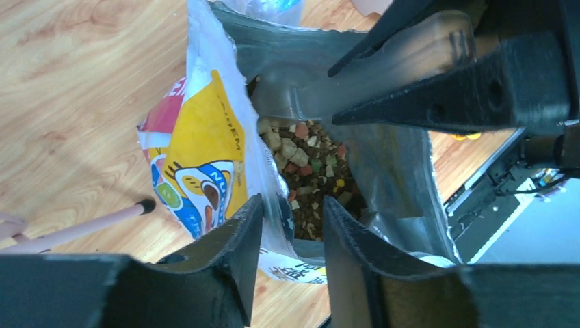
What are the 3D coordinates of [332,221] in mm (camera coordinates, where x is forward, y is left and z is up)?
(114, -14, -21)

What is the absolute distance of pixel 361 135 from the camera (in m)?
0.29

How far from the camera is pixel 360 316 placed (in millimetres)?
68

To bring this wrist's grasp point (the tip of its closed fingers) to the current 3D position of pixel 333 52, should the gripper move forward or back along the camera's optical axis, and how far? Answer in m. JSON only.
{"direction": "forward", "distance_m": 0.038}

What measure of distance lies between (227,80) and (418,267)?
119 millimetres

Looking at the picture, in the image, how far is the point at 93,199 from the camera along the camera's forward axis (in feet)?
1.28

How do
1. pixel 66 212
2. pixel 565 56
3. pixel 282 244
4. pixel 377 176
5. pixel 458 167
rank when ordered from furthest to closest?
pixel 458 167, pixel 66 212, pixel 377 176, pixel 282 244, pixel 565 56

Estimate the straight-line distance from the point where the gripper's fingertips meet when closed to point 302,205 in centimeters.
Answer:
19.4

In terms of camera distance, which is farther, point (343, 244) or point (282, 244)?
point (282, 244)

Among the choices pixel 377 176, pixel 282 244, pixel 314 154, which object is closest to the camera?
pixel 282 244

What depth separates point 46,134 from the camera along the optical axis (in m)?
0.38

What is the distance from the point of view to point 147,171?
1.333 ft

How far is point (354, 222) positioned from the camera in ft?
0.35

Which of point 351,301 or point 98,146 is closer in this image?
point 351,301

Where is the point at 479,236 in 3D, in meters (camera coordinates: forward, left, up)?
(0.547, -0.343, -0.129)

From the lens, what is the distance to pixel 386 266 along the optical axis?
2.68 inches

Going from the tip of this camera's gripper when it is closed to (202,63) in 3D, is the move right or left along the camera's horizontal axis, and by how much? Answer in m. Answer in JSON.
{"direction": "left", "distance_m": 0.050}

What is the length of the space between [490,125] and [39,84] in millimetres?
484

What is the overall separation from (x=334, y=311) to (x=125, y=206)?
383 millimetres

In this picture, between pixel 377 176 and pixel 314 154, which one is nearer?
pixel 377 176

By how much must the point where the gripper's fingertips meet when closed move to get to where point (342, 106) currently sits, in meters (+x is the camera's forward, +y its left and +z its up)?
(0.021, -0.028, 0.052)

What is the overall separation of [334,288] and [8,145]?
459mm

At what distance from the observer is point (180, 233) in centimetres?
42.1

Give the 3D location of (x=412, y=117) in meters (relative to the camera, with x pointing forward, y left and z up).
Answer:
(0.125, -0.050, 0.021)

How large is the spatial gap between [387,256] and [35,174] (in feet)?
1.52

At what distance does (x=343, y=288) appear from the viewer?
9.1cm

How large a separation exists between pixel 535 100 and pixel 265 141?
266 mm
